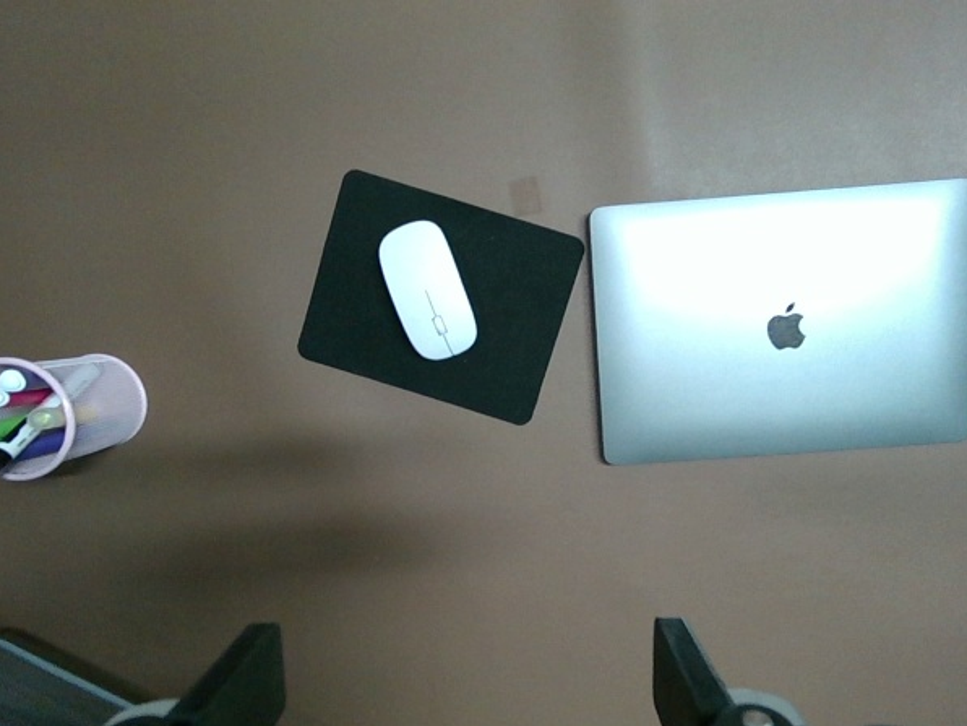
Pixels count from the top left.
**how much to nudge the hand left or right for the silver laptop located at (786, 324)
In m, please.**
right: 0.232

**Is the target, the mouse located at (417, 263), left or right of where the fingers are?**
left

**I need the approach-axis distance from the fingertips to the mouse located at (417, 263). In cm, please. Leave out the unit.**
34.7

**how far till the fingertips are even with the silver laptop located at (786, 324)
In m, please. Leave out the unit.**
0.352

